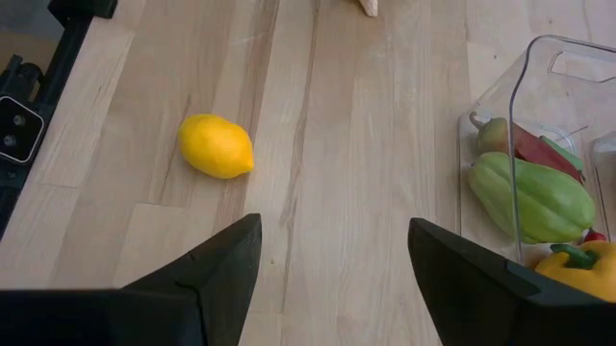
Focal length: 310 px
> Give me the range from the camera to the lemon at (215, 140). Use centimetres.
The depth is 25.1 cm.
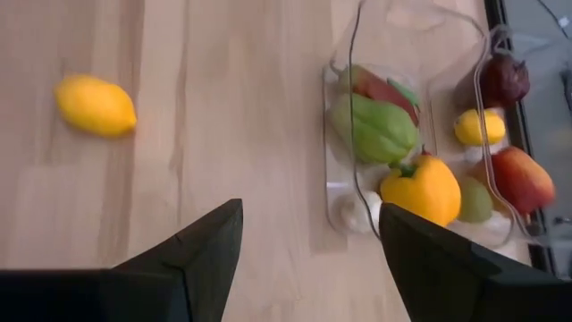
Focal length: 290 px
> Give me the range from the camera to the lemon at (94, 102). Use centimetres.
The depth is 25.0 cm.
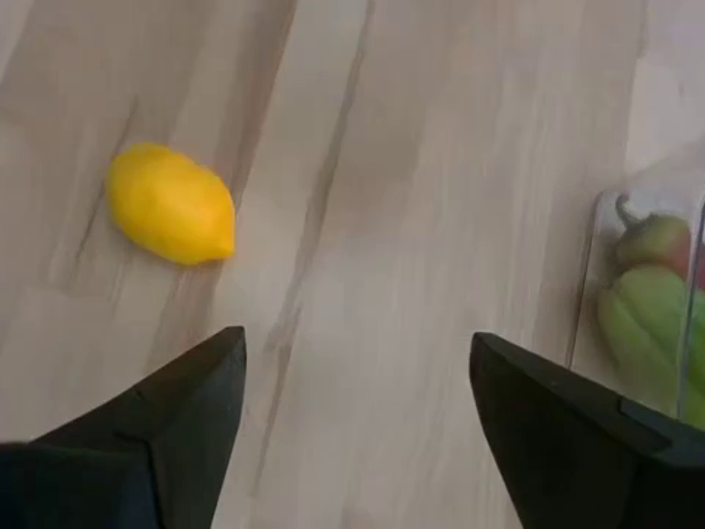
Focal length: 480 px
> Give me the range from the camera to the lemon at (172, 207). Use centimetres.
The depth is 21.5 cm.
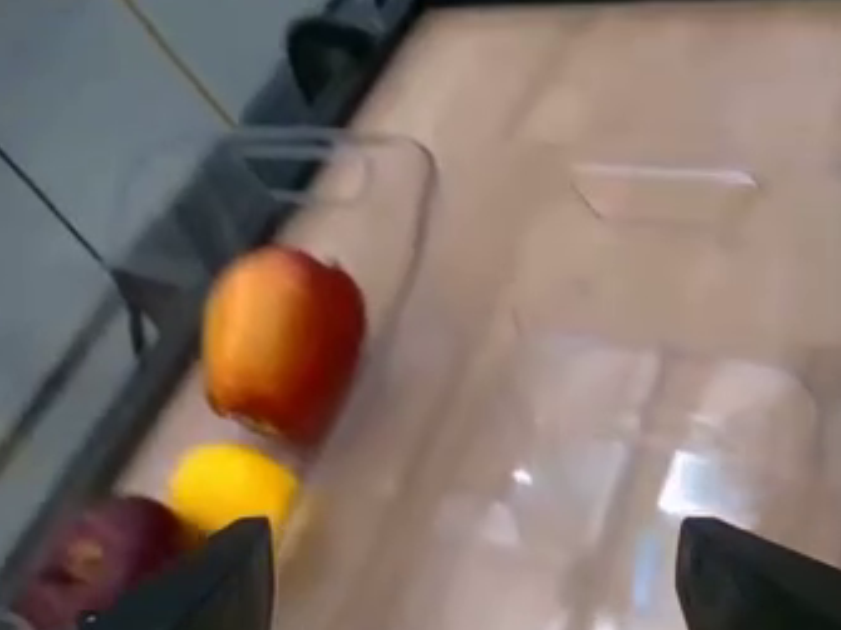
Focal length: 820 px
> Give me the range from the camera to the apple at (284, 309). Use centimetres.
The depth is 36.4 cm.
